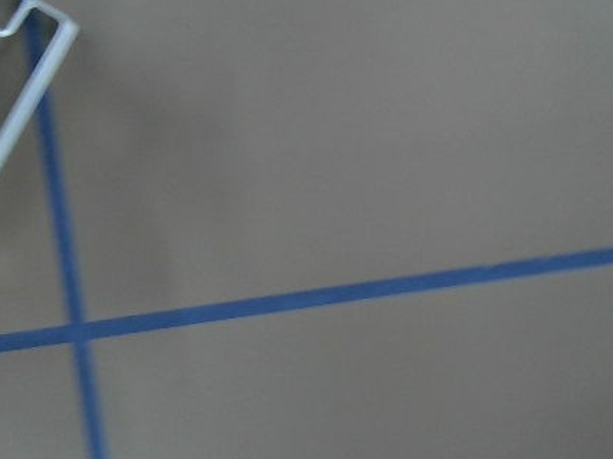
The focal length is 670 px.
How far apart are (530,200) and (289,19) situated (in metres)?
0.165

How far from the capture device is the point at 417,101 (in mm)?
361

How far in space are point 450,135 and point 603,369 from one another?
0.495 feet

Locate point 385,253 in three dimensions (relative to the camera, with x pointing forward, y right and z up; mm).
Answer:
(363, 43, -13)

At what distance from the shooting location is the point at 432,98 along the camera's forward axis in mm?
360

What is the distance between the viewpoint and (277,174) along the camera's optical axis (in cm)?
36.6

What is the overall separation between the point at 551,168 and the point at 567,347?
0.319 feet

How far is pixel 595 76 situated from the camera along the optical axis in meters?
0.355

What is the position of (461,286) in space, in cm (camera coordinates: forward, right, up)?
(36.1, 8.4, -3.1)

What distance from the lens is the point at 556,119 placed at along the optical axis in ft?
1.169

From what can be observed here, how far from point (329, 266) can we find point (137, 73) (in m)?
0.150

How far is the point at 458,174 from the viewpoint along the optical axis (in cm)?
36.0

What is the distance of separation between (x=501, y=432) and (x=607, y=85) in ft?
0.646

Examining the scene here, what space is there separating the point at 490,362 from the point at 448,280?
0.162 feet

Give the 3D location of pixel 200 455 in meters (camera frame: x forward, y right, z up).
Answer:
(0.372, -0.058, -0.123)

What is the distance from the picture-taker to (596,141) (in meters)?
0.355

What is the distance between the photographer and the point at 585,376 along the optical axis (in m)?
0.357

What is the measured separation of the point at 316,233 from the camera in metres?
0.365
